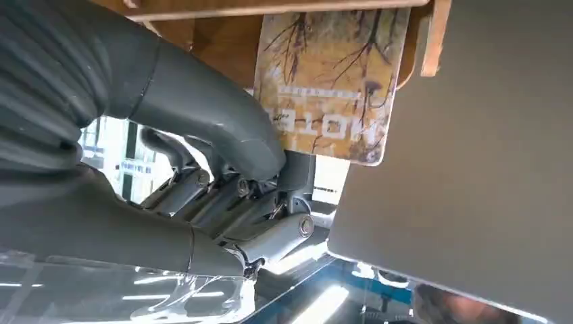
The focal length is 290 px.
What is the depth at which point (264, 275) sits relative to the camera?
4.58 meters

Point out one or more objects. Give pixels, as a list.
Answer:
- yellow card (330, 82)
